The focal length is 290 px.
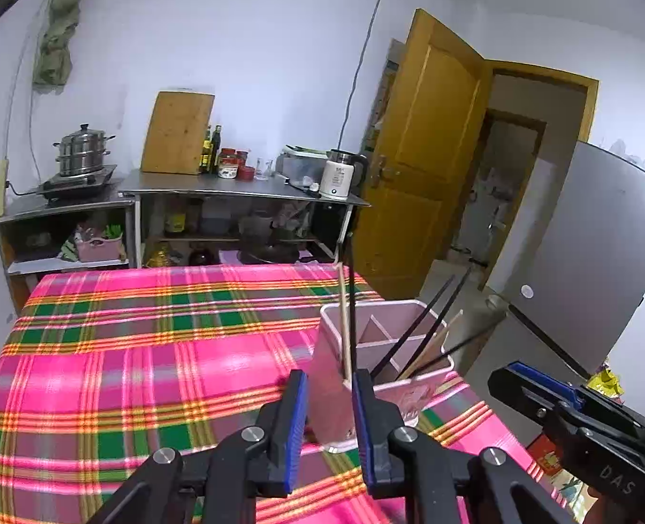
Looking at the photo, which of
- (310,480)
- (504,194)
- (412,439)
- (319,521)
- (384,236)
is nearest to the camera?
(412,439)

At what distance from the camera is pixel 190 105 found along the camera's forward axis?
125.2 centimetres

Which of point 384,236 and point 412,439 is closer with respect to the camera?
point 412,439

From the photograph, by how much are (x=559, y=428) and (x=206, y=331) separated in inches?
17.46

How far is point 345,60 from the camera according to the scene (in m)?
1.499

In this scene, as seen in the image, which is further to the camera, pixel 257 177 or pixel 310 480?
pixel 257 177

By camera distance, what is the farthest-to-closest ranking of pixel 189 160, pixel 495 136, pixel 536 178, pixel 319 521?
pixel 495 136 → pixel 536 178 → pixel 189 160 → pixel 319 521

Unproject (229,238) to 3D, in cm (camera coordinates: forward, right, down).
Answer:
(154.9, -50.8, -13.8)

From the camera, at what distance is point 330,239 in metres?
1.709

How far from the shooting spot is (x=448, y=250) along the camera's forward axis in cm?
345.6

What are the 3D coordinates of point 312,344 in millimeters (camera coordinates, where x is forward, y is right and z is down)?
(451, -17, 131)

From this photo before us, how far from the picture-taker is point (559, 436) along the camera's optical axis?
0.084 metres

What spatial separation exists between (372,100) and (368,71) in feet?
0.699

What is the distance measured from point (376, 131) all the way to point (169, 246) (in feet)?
4.349

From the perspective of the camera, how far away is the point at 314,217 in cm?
188.5

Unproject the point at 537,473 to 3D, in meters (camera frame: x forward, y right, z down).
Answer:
(0.261, 0.328, 0.305)

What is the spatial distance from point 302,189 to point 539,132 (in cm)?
260.9

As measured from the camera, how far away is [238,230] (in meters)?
1.602

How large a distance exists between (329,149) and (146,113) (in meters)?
1.117

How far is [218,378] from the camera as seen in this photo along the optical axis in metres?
0.342

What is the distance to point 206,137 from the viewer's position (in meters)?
1.380

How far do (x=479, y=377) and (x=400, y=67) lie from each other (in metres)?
1.640
